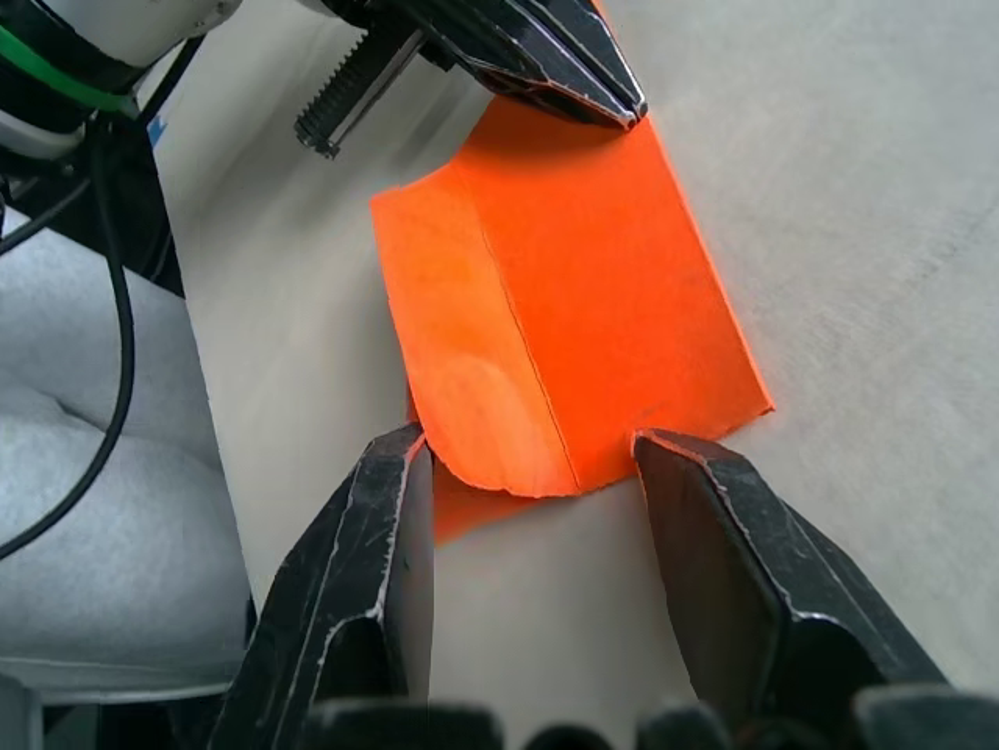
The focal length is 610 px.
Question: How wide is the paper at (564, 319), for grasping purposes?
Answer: 6.0 cm

